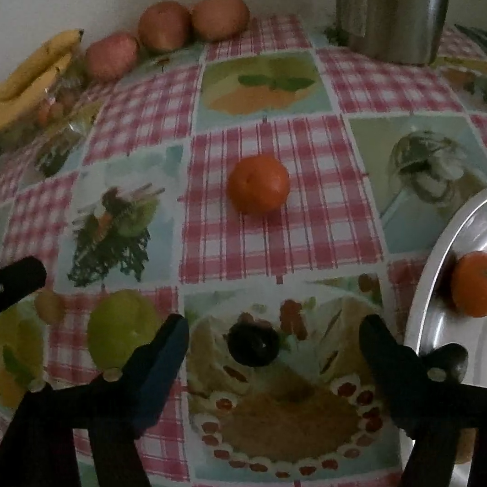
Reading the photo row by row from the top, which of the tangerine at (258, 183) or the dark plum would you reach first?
The tangerine.
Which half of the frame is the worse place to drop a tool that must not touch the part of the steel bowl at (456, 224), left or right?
Right.
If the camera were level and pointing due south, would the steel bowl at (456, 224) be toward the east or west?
West.
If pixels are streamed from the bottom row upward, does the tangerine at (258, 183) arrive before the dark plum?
No.
